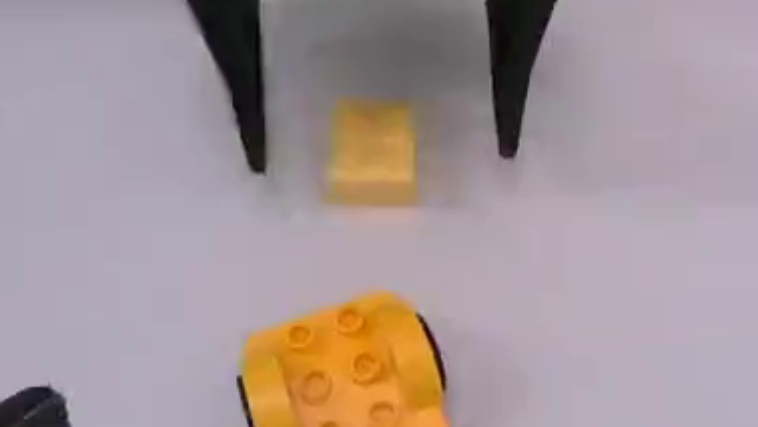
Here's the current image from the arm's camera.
Would a ruler show the block @ (371, 171) as wider than 0.015 m? Yes
Report the depth value at the block @ (371, 171). Around 0.288 m
